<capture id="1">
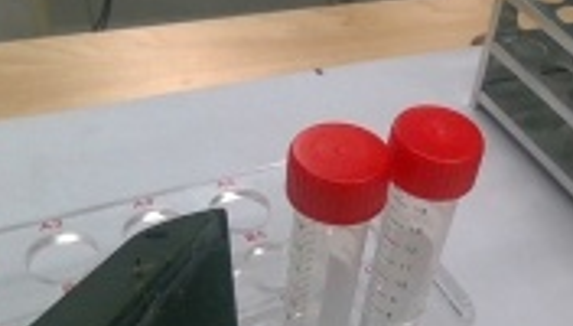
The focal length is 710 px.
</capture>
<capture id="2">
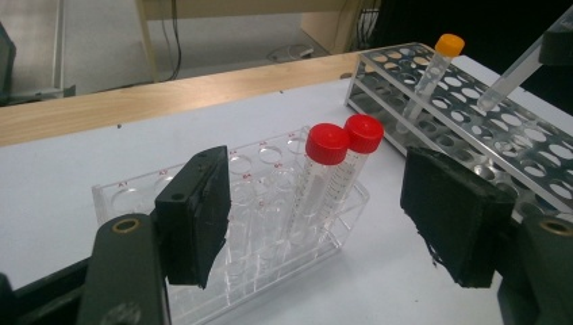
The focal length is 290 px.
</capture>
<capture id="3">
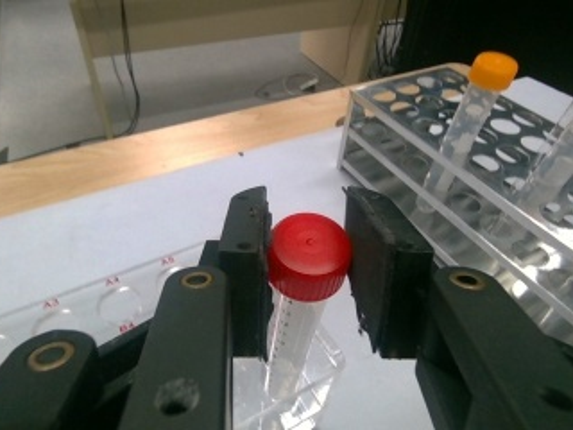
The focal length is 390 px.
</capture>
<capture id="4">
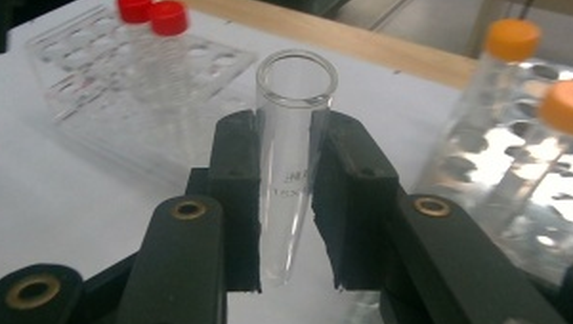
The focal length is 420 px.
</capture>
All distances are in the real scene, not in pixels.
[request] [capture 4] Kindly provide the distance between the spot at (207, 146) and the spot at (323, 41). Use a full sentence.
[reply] The spot at (207, 146) and the spot at (323, 41) are 26.8 cm apart.
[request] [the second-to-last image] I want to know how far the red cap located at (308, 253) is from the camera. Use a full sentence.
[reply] Seen from the camera, the red cap located at (308, 253) lies at a depth of 8.9 cm.
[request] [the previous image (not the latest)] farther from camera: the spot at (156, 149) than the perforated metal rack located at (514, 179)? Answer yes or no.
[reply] Yes
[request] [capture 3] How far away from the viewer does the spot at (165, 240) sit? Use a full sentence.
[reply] The camera's distance to the spot at (165, 240) comes out to 26.9 cm.
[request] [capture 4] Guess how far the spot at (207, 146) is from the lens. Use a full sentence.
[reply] The camera sees the spot at (207, 146) at a depth of 27.5 cm.
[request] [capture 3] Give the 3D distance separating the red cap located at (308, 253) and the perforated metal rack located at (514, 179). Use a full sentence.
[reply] Taking depth into account, the red cap located at (308, 253) and the perforated metal rack located at (514, 179) are 18.4 cm apart.
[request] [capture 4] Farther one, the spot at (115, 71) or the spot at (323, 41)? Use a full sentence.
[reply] Between the spot at (323, 41) and the spot at (115, 71), the one that lies farther from the camera is the spot at (323, 41).
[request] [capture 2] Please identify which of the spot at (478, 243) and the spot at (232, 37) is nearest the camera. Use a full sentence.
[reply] Between the spot at (232, 37) and the spot at (478, 243), the nearer to the camera turns out to be the spot at (478, 243).
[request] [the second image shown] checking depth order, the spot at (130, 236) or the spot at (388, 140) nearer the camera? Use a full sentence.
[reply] Looking at the spot at (130, 236) and the spot at (388, 140), the camera sits closer to the spot at (130, 236).
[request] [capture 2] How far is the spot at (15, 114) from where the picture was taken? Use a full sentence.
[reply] The depth of the spot at (15, 114) is 33.7 cm.
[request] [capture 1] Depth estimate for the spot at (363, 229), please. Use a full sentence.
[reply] Relative to the camera, the spot at (363, 229) sits at a depth of 14.7 cm.
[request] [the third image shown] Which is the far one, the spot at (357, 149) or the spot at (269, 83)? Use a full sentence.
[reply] In terms of distance to the camera, between the spot at (357, 149) and the spot at (269, 83) the larger belongs to the spot at (269, 83).
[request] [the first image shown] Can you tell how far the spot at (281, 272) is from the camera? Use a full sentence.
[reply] Seen from the camera, the spot at (281, 272) lies at a depth of 19.4 cm.
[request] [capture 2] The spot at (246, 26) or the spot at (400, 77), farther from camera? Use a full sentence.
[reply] Between the spot at (400, 77) and the spot at (246, 26), the one that lies farther from the camera is the spot at (246, 26).
